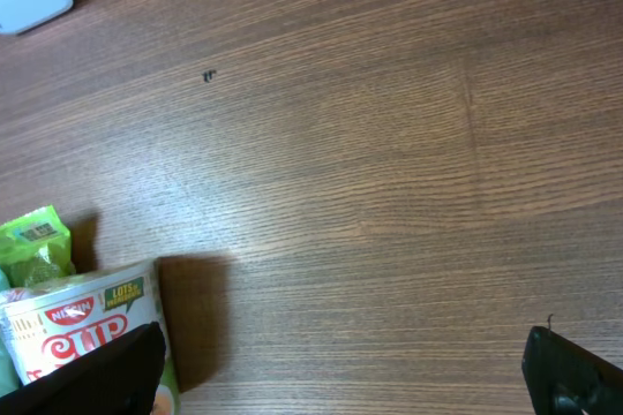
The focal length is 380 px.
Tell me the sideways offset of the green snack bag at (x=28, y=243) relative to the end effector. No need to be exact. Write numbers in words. twenty-four centimetres left
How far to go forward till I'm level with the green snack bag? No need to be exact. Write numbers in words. seventeen centimetres
